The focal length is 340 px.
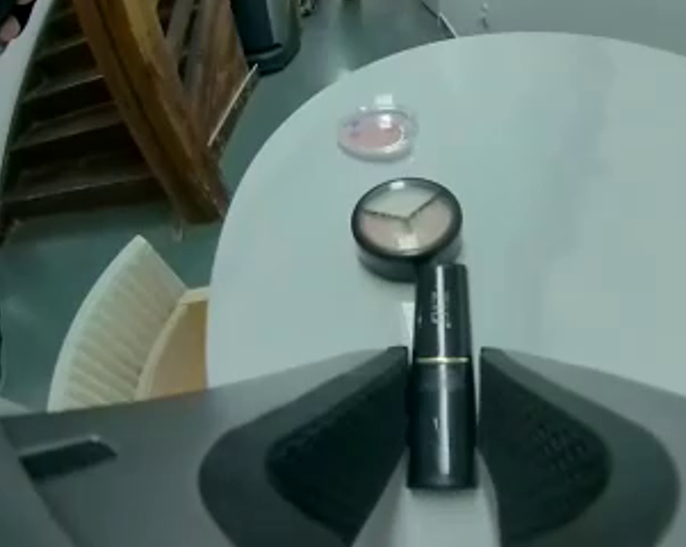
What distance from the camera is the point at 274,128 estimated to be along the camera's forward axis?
1.690m

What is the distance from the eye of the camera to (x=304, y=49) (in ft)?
7.600

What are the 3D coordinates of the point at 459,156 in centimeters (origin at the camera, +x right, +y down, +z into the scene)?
(6.9, -7.0, 19.1)

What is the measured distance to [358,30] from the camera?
7.985ft

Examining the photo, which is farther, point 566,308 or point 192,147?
point 192,147

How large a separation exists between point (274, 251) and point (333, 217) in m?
0.035

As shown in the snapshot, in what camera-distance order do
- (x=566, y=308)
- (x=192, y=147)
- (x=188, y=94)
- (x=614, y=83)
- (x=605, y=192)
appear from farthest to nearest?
(x=188, y=94) > (x=192, y=147) > (x=614, y=83) > (x=605, y=192) > (x=566, y=308)

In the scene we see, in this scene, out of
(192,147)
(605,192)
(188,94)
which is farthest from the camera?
(188,94)

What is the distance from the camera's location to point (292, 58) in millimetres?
2219

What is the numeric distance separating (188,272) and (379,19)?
2721 millimetres

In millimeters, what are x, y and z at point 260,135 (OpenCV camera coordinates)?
(-438, -667, 1679)

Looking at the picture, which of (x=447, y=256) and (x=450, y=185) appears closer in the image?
(x=447, y=256)

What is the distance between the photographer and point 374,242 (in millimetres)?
146

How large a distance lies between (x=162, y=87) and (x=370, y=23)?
93.51 inches

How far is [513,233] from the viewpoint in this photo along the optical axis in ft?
0.499

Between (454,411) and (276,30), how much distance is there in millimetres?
2483

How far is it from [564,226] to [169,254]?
1392mm

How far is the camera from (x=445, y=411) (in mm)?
115

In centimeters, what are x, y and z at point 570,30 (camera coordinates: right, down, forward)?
(60.3, -65.6, 64.2)

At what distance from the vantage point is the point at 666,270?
0.118m

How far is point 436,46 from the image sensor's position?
0.966 feet

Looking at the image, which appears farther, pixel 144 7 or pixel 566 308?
pixel 144 7

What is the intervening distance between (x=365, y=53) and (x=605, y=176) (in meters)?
2.461
